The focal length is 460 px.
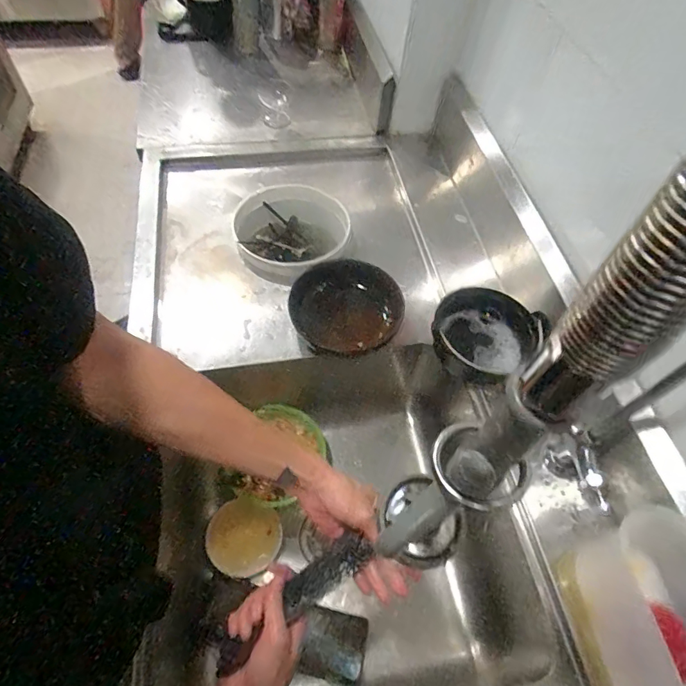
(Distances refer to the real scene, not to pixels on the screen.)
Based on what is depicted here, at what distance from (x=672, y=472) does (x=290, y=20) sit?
145.1 centimetres

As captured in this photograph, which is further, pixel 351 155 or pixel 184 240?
pixel 351 155

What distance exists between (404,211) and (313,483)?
73.8cm

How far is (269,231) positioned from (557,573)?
32.78 inches

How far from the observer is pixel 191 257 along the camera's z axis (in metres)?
0.888

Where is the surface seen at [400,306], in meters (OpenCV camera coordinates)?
(0.100, -0.064, 0.798)

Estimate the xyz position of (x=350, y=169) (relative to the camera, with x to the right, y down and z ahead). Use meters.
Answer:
(0.017, -0.401, 1.061)

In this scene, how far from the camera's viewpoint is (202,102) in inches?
46.68

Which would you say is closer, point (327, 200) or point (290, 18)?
point (327, 200)

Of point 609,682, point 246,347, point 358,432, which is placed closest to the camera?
point 609,682

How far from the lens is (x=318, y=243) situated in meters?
1.013

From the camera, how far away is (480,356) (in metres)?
0.793

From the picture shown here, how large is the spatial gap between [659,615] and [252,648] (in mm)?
479

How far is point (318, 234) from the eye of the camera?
100.0 centimetres

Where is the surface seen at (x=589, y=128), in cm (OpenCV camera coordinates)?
(53.4, -46.4, 99.5)

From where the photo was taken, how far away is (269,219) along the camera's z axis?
1.021 meters

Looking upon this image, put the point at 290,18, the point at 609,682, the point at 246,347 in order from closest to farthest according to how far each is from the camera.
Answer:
the point at 609,682
the point at 246,347
the point at 290,18

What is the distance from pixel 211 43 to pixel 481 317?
1136 mm

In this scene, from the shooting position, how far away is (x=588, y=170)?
42.89 inches

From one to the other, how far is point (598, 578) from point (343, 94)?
1.173 m

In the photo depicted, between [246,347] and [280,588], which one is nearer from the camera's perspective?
[280,588]

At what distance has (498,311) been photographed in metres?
0.767

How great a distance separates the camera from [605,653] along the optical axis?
1.862 feet
